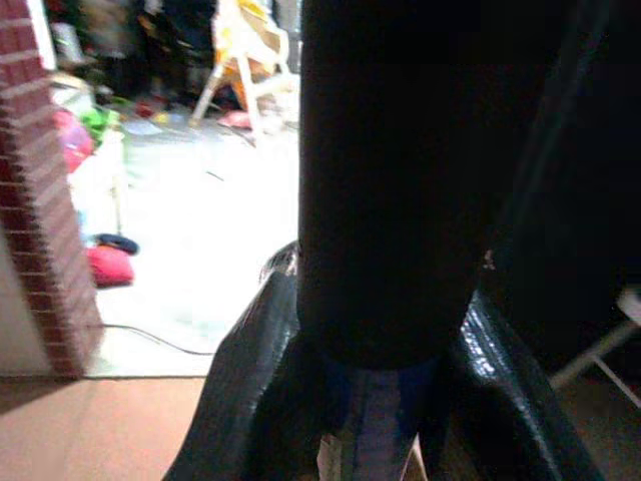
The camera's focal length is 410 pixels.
Along the camera's viewing axis, the spot at (193, 348) is 1077mm out.
The distance between the lens and the spot at (301, 173) is 56mm.
The range from the camera to the spot at (36, 455) is 823mm.
The image puts the spot at (94, 361) at a depth of 1013mm.
The depth of the spot at (572, 139) is 810mm.
The vector from the spot at (193, 348) to the spot at (36, 455) has a length of 377mm.
The spot at (182, 343) sits 1089mm from the camera.
